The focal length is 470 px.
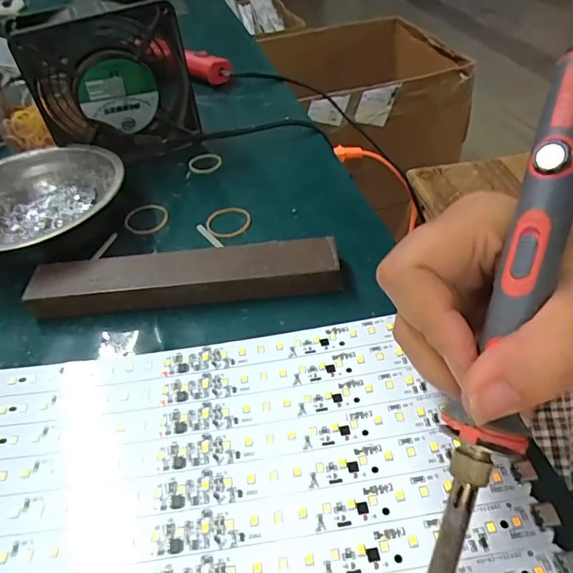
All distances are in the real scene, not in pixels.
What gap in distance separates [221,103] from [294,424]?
389 millimetres

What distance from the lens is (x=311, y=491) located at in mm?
198

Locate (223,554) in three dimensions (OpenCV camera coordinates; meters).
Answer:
(-0.024, 0.104, 0.185)

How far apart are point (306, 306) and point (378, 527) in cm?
13.1

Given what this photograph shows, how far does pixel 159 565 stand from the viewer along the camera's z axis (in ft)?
0.604

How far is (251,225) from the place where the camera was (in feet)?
1.130

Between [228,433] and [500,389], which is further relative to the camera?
[228,433]

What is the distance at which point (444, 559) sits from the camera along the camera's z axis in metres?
0.156

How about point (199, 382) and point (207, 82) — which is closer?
point (199, 382)

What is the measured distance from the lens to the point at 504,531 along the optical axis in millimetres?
179

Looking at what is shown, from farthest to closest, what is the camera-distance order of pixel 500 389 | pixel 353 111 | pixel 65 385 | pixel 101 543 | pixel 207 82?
pixel 353 111
pixel 207 82
pixel 65 385
pixel 101 543
pixel 500 389

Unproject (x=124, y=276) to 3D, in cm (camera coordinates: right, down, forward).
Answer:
(-9.9, -0.6, 29.0)

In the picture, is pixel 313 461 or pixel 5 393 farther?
pixel 5 393

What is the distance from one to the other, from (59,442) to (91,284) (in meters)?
0.099

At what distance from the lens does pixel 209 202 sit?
1.209ft

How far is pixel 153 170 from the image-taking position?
405mm

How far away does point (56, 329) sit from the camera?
11.41 inches

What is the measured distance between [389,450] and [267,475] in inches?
2.14

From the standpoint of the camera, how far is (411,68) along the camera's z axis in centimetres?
127.0

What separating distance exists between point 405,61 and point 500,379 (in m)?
1.282

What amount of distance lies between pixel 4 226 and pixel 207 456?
10.51 inches

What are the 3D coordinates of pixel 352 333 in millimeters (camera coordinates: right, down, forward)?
(36, 25, 254)

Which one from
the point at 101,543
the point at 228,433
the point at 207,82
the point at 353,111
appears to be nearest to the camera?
the point at 101,543
